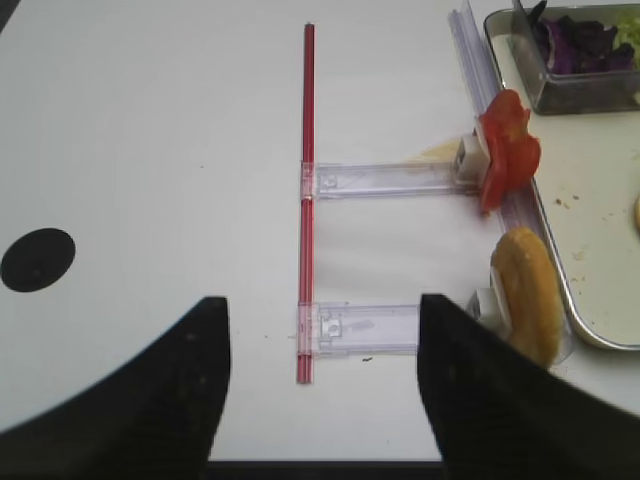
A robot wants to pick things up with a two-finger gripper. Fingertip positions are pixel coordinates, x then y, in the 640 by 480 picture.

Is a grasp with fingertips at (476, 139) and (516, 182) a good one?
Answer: No

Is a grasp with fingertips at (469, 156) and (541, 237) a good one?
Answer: No

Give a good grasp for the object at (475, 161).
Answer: [[451, 178], [533, 129]]

